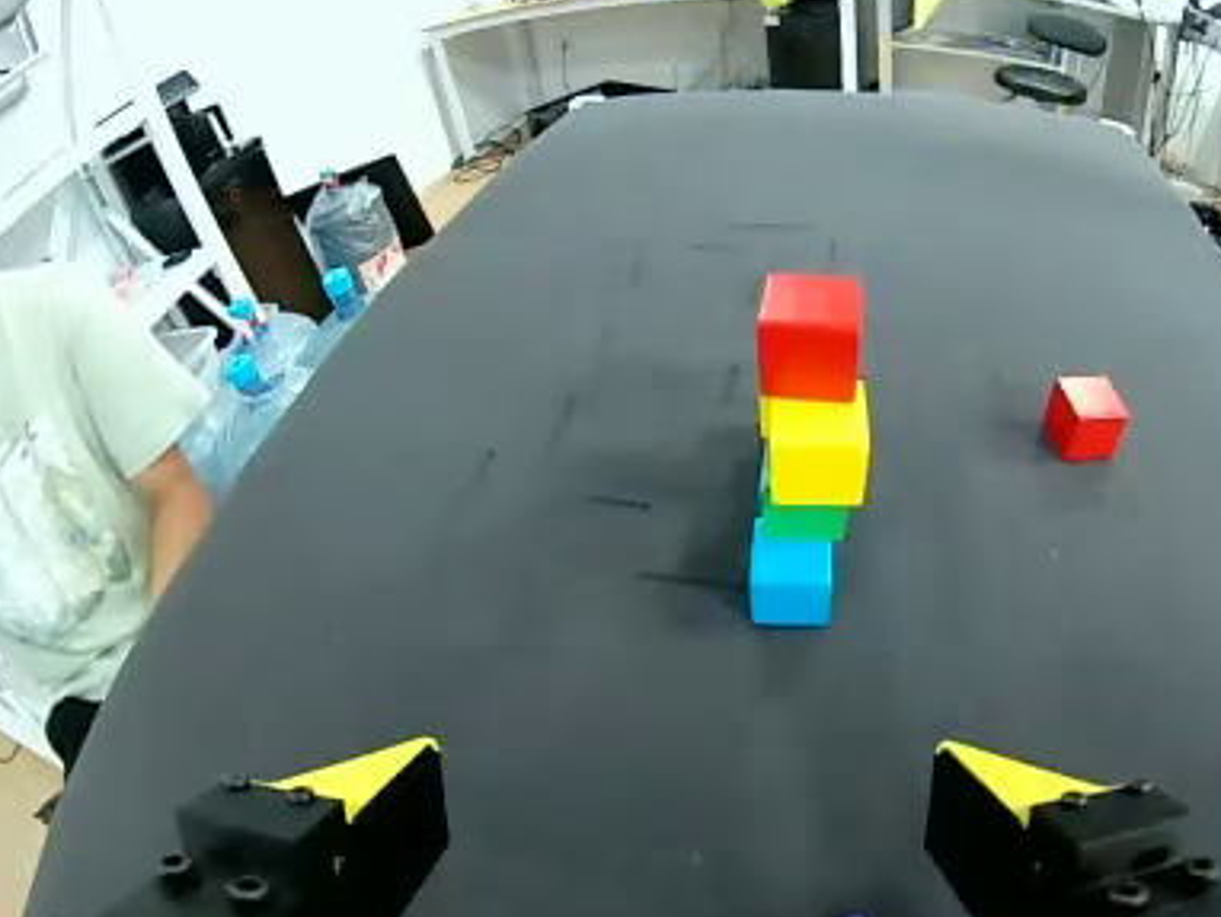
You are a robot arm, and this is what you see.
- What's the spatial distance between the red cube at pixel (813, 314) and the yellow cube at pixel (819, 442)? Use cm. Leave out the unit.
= 3.9
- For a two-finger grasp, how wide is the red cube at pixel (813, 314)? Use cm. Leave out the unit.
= 3.1
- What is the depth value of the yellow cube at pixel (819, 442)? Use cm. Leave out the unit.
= 20.2
